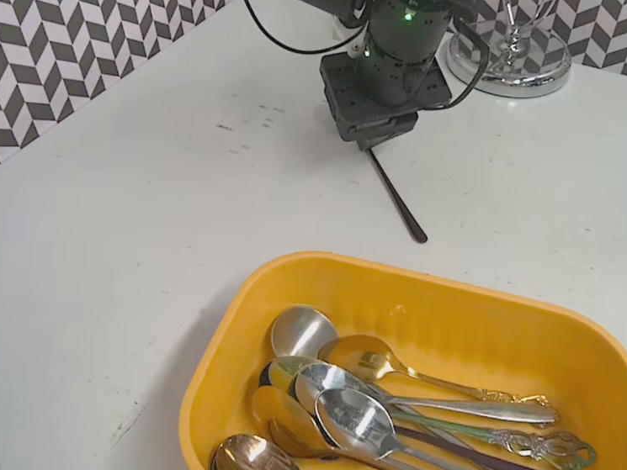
### Estimate depth: the spot at column 389, row 447.
[1] 34.7cm
[2] 53.2cm
[1] 34.7cm

### Depth of the spot at column 300, row 301 from the viewer?
[1] 20.6cm
[2] 57.4cm
[3] 40.8cm
[4] 29.0cm
[3] 40.8cm

### Range to the spot at column 320, row 361?
[1] 168.6cm
[2] 37.0cm
[3] 79.0cm
[2] 37.0cm

### The spot at column 563, row 429 is how far from the camera?
[1] 62.2cm
[2] 36.9cm
[3] 105.1cm
[2] 36.9cm

### In the actual world, the spot at column 259, row 371 is how far from the spot at column 320, row 361?
[1] 3.2cm
[2] 4.5cm
[3] 8.9cm
[4] 6.3cm
[2] 4.5cm

